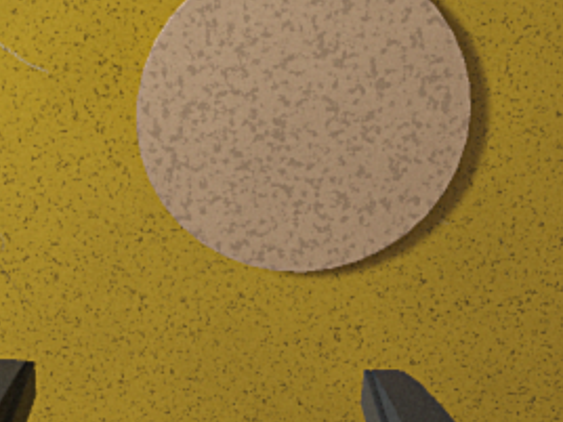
does the coaster seen at (x=303, y=110) exceed 40 cm in distance from the camera
a: No
b: Yes
a
does the spot at (x=561, y=120) exceed 10 cm in distance from the camera
a: No
b: Yes
b
does the spot at (x=32, y=261) exceed 10 cm in distance from the camera
a: No
b: Yes
b
does the spot at (x=43, y=351) exceed 20 cm in distance from the camera
a: Yes
b: No
a
does the spot at (x=419, y=36) exceed 49 cm in distance from the camera
a: No
b: Yes
a
does the spot at (x=17, y=341) exceed 50 cm in distance from the camera
a: No
b: Yes
a
Along the viewing direction, how far away is the spot at (x=324, y=175)?
a: 24 cm
b: 40 cm
c: 112 cm
d: 67 cm
a
Need depth of the spot at (x=95, y=280) from the camera.
a: 53 cm
b: 36 cm
c: 77 cm
d: 25 cm
d
